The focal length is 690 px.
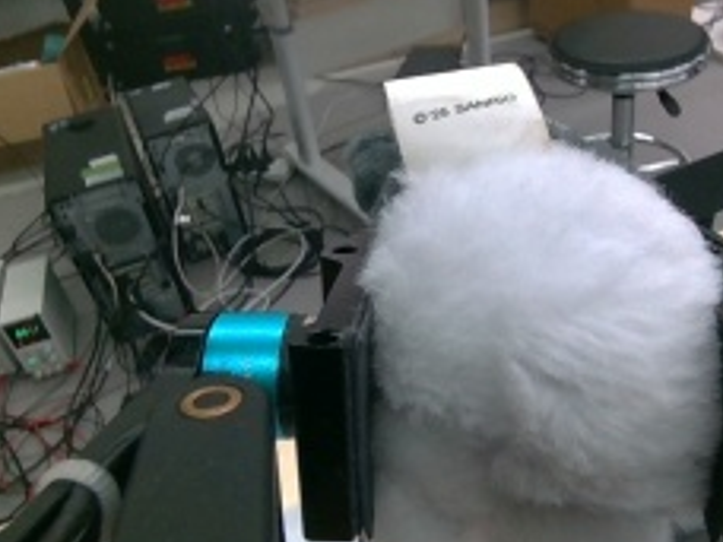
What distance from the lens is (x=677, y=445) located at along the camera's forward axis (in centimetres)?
7.6

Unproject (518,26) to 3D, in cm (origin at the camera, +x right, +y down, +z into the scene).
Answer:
(60.7, -94.1, 256.9)

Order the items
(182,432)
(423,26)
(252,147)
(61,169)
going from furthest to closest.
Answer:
1. (252,147)
2. (423,26)
3. (61,169)
4. (182,432)

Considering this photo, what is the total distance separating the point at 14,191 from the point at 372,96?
1.120 meters

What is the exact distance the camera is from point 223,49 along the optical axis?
261.3 centimetres

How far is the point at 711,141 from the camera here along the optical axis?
1787mm

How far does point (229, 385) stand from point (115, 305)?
1.437 m

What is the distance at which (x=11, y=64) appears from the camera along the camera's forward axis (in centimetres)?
227.0

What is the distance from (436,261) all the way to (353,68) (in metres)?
2.548

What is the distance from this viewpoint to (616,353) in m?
0.076

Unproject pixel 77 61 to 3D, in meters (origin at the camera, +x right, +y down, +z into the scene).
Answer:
(-0.879, -0.659, 2.275)

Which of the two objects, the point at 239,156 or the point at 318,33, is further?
the point at 239,156

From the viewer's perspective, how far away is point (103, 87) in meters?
2.536

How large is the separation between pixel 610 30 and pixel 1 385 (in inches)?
56.44

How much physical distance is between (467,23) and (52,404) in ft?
4.537

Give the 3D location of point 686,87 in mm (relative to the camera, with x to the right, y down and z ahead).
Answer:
(1034, -586, 2057)

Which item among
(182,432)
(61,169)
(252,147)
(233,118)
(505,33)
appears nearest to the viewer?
(182,432)

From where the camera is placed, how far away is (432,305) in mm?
84

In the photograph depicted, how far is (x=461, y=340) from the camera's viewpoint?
0.081 metres

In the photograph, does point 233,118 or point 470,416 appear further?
point 233,118

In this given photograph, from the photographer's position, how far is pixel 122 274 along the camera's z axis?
1.443m

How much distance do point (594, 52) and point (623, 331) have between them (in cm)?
132.3

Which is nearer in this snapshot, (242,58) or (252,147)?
(252,147)
